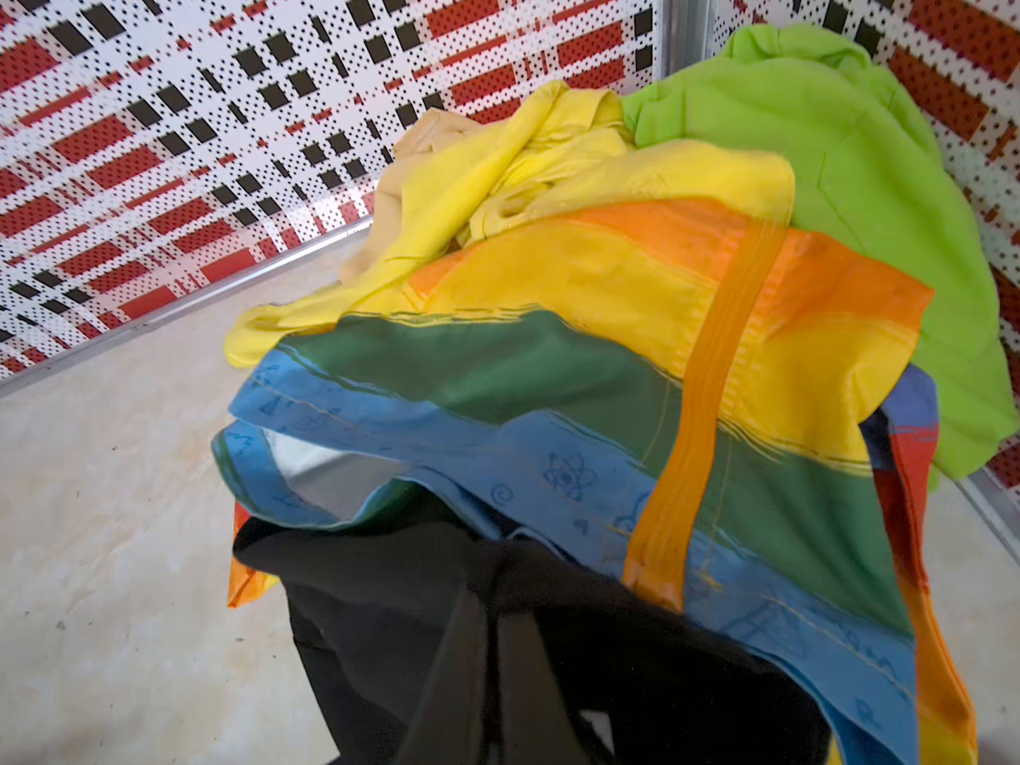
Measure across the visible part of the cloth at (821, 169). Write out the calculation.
True size ≈ 24.5 cm
Edge pixels: (716, 57), (1006, 368)
Size in pixels = √((1006 - 716)² + (368 - 57)²) = 425 px
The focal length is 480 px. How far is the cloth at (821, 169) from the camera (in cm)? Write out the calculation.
Depth = focal length × true size / size in pixels = 480 × 24.5 / 425 = 27.7 cm
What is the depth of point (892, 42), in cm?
28.7
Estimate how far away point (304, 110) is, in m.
0.475
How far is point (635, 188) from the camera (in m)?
0.276
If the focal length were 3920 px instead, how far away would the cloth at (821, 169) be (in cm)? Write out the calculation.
Depth = focal length × true size / size in pixels = 3920 × 24.5 / 425 = 226.0 cm
